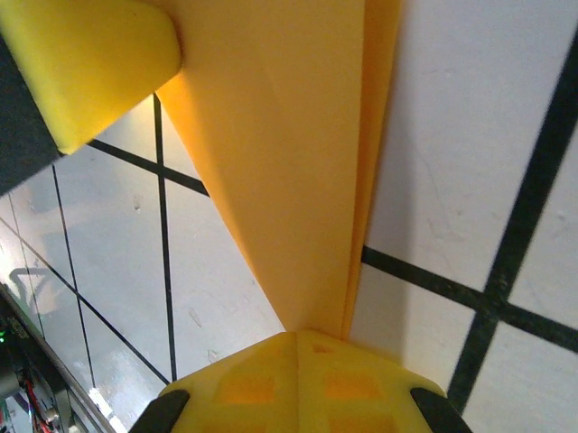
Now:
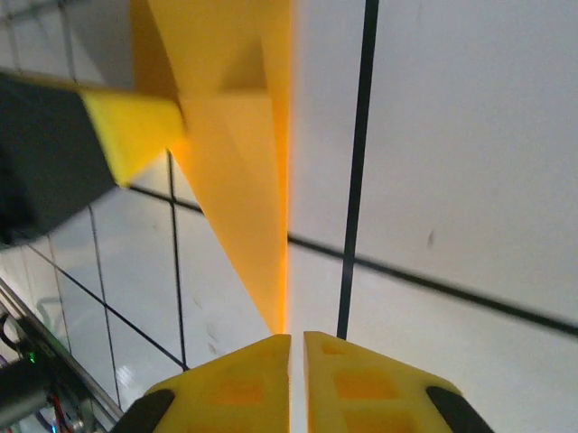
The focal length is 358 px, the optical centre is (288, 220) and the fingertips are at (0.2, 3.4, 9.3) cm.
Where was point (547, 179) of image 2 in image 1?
out of view
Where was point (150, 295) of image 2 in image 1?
[129, 290]
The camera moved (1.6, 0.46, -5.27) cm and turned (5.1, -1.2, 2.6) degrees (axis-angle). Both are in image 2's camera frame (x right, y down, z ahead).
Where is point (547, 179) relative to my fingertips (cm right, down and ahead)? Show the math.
In image 1: out of view, so can't triangulate
Depth ≈ 7.8 cm
Right of the camera = (x - centre x) * depth / focal length = (547 - 288) * 7.8 / 358 = 5.6 cm
Down from the camera = (y - centre y) * depth / focal length = (179 - 220) * 7.8 / 358 = -0.9 cm
From the fingertips = (right, down, depth) - fingertips = (5.6, -0.9, 7.8) - (0.2, 3.4, 9.3) = (5.4, -4.3, -1.5) cm
If I closed now, would that point be between the fingertips? no
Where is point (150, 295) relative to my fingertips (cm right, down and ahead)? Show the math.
In image 1: (129, 290)
Lens distortion: small
Without the rotation = (129, 290) rotated by (-5.1, 1.2, -2.6) degrees = (139, 330)
Shift in y = 330 - 295 = 35 px
Pixels from centre = 330 - 220 = 110 px
Depth = (focal length * move down - pixels from centre * move ahead) / shift = (358 * 0.46 - 110 * (-5.27)) / 35 = (164.68 - (-579.7)) / 35 = 744.38 / 35 = 21.3 cm
Right of the camera = (x - centre x) * depth / focal length = (150 - 288) * 21.3 / 358 = -8.2 cm
Down from the camera = (y - centre y) * depth / focal length = (295 - 220) * 21.3 / 358 = 4.5 cm
From the fingertips = (right, down, depth) - fingertips = (-8.2, 4.5, 21.3) - (0.2, 3.4, 9.3) = (-8.4, 1.1, 12.0) cm
If I closed now, would that point be between the fingertips? no
